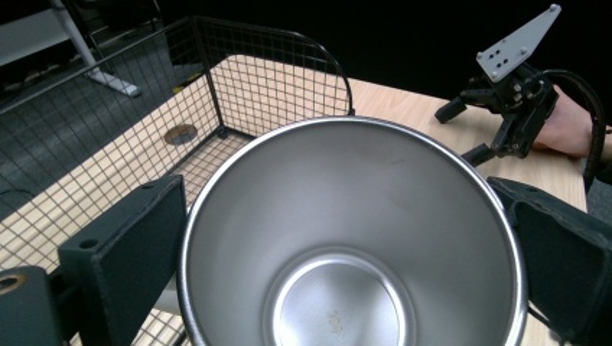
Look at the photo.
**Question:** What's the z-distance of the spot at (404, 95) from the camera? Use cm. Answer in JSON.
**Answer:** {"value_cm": 52.7}

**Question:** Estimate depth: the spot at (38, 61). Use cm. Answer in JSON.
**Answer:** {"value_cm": 176.2}

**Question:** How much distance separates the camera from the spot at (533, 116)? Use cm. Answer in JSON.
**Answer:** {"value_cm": 34.8}

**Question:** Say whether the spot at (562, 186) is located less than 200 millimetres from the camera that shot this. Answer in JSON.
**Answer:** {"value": false}

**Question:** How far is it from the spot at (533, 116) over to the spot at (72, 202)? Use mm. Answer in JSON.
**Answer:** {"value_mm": 556}

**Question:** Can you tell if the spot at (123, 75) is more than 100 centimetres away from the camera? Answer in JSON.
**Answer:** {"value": true}

